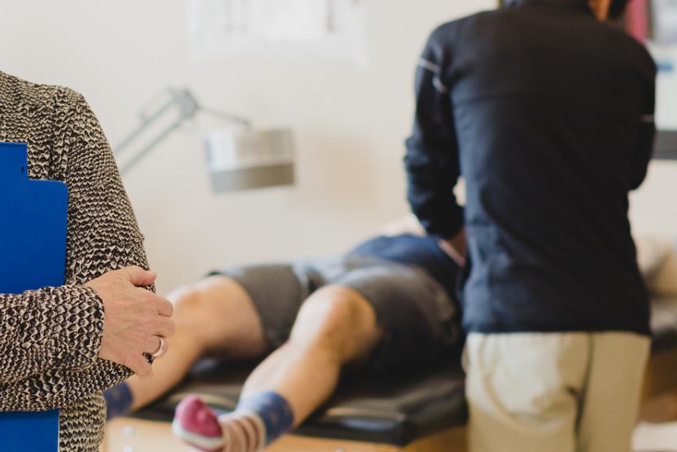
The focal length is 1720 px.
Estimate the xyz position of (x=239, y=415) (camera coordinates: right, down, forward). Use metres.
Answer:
(-0.15, 0.29, 2.66)

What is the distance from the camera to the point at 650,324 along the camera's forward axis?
2.99 m

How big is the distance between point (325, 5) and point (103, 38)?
59 cm

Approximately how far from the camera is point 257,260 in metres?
4.25

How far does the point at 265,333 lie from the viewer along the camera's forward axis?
3317 millimetres

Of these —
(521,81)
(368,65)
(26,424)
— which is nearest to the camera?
(26,424)

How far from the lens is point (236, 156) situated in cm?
398

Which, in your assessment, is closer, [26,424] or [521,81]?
[26,424]

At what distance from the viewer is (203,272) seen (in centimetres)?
430

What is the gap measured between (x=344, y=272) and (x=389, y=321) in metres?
0.29

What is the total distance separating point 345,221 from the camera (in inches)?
164

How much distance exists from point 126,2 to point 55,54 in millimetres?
232

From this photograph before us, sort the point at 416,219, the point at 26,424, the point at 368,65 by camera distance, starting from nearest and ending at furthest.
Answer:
the point at 26,424
the point at 416,219
the point at 368,65

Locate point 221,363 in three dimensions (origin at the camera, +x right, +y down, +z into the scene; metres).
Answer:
(-0.22, 0.26, 3.27)

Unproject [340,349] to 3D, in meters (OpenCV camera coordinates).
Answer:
(0.00, 0.22, 3.01)

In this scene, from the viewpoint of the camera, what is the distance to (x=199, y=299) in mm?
3209

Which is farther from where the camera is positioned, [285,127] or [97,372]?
[285,127]

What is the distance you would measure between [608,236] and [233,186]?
51.0 inches

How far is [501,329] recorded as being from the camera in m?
2.89

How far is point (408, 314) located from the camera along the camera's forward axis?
127 inches

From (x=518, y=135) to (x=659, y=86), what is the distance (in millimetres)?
1261

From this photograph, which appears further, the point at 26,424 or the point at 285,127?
the point at 285,127

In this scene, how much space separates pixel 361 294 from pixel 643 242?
881mm
